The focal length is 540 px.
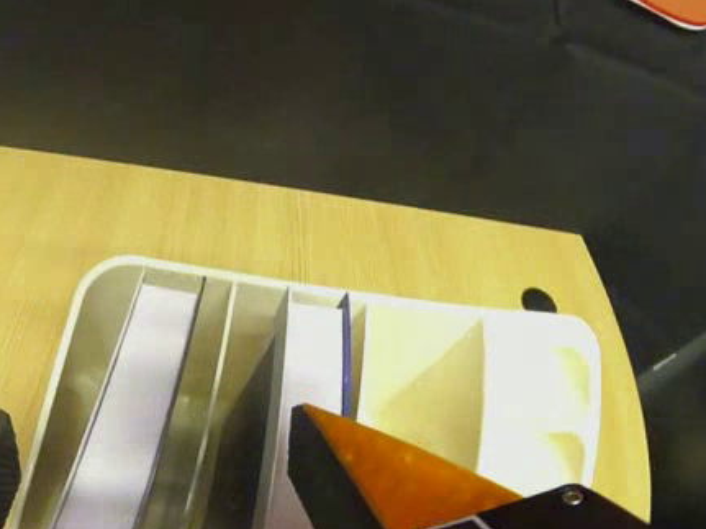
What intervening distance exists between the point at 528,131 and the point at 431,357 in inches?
11.29

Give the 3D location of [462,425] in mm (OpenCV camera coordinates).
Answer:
(78, 113, 323)

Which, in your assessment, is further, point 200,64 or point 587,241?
point 587,241

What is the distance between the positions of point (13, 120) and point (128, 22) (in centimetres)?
22.1

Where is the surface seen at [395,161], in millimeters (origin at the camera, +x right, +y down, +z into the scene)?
(49, -120, 559)

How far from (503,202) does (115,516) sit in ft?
1.92

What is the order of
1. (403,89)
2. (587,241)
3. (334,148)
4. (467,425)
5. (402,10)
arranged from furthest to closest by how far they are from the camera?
(587,241) > (334,148) > (403,89) > (402,10) > (467,425)

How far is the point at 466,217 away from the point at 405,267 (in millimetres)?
140

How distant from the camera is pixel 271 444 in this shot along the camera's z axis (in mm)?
192

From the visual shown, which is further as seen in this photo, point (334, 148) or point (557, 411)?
point (334, 148)

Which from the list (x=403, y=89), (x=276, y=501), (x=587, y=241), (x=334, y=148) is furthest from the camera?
(x=587, y=241)

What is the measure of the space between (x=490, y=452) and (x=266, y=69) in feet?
1.25

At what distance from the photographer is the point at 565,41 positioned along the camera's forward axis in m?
0.40

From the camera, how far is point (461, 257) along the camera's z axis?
2.047ft

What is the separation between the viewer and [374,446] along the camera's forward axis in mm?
135

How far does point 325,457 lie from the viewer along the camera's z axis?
13.4cm

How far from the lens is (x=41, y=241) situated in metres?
0.45

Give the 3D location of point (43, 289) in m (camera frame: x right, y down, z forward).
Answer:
(-0.278, 0.031, 0.423)

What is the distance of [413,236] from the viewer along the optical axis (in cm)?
62.2

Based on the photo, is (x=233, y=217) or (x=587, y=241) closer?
(x=233, y=217)

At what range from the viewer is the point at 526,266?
2.145 feet

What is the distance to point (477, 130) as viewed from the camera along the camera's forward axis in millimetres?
510

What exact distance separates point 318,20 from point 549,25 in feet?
0.66
